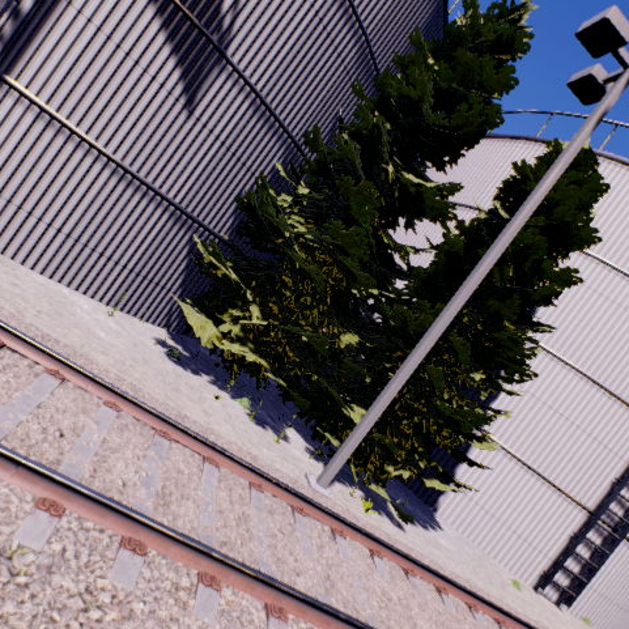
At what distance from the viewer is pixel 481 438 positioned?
9796 mm

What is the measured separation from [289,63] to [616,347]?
38.5 ft

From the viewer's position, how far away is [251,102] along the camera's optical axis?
9.42 meters

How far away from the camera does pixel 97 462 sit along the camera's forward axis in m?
4.31

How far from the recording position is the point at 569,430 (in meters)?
12.3

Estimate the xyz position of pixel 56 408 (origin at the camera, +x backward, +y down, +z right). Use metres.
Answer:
(-4.66, 1.07, -2.92)

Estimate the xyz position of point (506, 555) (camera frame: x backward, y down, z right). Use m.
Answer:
(-12.21, 6.99, 5.57)

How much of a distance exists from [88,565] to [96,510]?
441 millimetres

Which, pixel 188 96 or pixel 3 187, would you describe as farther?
pixel 188 96

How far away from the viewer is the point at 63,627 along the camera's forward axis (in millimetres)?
2755

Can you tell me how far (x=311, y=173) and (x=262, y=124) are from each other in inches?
77.4

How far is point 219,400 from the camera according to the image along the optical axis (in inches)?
347

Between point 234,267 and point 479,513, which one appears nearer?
point 234,267

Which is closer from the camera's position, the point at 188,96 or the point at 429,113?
the point at 188,96

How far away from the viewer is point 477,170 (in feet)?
51.7

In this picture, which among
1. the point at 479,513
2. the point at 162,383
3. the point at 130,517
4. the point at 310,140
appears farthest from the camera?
the point at 479,513

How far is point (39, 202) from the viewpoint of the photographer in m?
8.04

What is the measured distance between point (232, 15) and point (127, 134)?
321cm

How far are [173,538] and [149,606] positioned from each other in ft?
1.86

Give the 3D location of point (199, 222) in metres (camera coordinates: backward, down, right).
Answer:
(-9.97, -2.18, -2.76)

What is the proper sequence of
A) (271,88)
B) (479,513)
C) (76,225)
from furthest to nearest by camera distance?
1. (479,513)
2. (271,88)
3. (76,225)

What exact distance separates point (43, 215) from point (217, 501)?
6658 mm

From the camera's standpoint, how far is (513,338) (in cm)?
974
